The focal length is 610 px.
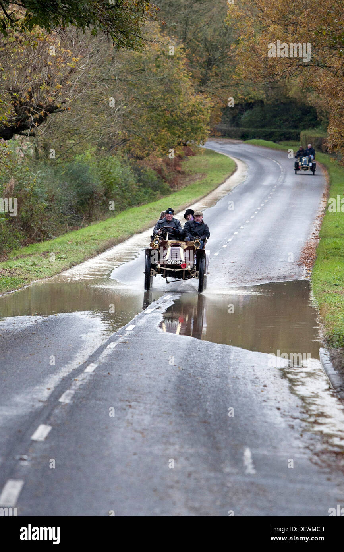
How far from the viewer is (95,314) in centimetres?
1322

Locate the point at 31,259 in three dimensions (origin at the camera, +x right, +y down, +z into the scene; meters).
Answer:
(-4.72, -0.57, 20.38)

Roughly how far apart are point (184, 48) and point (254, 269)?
42305 millimetres

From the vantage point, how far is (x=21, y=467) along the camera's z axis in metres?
5.74

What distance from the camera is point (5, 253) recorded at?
24312 mm

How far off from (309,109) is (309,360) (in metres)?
70.5

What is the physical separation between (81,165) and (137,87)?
29.4 feet

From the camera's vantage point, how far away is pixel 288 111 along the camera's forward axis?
259ft

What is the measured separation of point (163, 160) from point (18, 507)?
4907 centimetres

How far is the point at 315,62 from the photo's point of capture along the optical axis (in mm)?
21250

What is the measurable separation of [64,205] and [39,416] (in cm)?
2584

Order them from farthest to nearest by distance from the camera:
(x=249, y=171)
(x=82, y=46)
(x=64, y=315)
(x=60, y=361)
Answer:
(x=249, y=171), (x=82, y=46), (x=64, y=315), (x=60, y=361)

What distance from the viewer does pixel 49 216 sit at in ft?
98.5

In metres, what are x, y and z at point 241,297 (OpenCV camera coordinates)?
(1.80, 0.56, 15.63)

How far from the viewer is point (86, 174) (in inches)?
1344

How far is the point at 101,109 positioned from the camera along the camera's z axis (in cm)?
3344

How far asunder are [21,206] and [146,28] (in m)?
18.5

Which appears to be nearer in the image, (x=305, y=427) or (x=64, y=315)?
(x=305, y=427)

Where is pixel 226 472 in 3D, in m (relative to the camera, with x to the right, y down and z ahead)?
(0.52, 1.88, 5.80)

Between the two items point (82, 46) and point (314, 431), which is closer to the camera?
point (314, 431)

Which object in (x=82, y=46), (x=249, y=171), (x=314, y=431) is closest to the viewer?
(x=314, y=431)

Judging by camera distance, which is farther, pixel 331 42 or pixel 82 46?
pixel 82 46

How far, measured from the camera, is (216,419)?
7254mm
